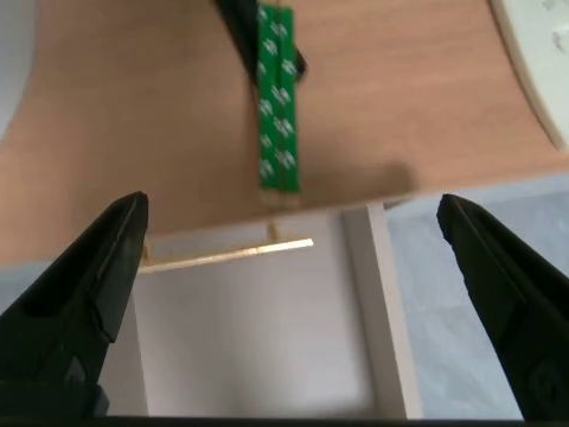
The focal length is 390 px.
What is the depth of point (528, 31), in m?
0.157
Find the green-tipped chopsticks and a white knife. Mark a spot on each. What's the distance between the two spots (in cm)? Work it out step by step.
Green-tipped chopsticks: pixel (277, 101), depth ≈ 15.5 cm
White knife: pixel (560, 53), depth ≈ 15.8 cm
Gap in the image plane ≈ 11.8 cm
Depth gap = 15.8 - 15.5 = 0.3 cm
Distance = sqrt(gap in the image plane^2 + depth gap^2) = sqrt(11.8^2 + 0.3^2) = 11.8 cm
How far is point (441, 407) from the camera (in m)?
0.911
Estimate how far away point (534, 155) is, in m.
0.156
